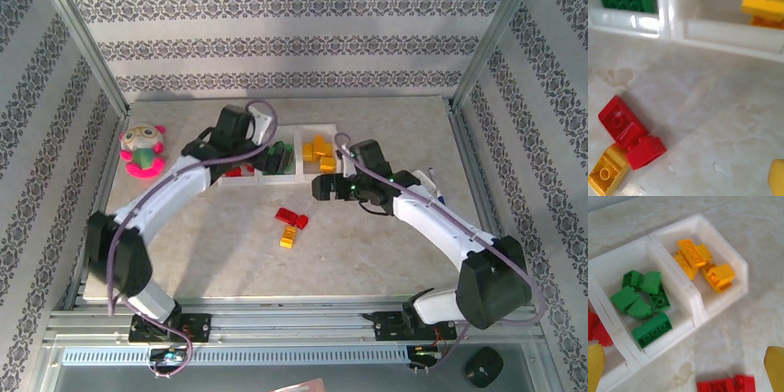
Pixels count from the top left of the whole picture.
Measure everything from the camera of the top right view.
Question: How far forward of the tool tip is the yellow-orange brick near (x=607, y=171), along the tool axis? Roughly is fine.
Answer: Around 10 cm

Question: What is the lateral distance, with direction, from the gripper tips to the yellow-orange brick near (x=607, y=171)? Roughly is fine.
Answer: 7 cm left

